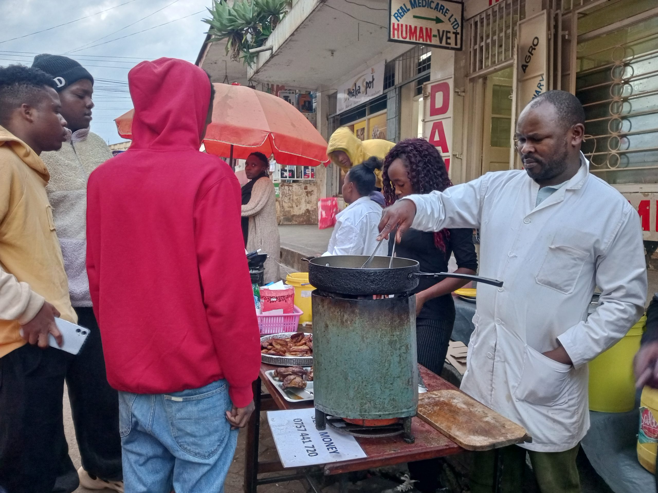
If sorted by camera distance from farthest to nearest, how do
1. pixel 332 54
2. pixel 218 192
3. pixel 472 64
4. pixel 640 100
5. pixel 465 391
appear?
pixel 332 54, pixel 472 64, pixel 640 100, pixel 465 391, pixel 218 192

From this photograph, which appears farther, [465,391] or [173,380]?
[465,391]

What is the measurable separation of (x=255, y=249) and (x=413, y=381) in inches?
147

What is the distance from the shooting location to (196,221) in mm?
1583

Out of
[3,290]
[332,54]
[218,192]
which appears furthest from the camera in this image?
[332,54]

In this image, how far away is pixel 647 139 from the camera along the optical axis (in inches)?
189

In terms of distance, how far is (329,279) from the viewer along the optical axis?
5.46 feet

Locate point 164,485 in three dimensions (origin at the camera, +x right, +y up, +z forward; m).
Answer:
(-0.60, -0.88, 1.83)

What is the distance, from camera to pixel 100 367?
2.64 m

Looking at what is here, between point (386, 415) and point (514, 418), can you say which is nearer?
point (386, 415)

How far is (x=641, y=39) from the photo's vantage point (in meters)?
4.82

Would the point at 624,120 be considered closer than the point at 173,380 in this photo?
No

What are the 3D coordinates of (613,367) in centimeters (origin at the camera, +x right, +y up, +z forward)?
(151, -65, 267)

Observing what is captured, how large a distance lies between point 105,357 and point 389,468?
2070mm

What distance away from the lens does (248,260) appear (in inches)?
149

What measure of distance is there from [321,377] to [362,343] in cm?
22

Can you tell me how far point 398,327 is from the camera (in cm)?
165

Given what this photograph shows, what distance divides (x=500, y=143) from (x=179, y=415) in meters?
6.92

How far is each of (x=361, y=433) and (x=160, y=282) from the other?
0.86 metres

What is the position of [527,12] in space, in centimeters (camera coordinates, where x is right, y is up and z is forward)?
(230, 271, 579)

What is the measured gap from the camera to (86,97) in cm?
272

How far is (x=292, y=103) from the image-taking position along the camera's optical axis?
1560cm

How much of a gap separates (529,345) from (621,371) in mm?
1068
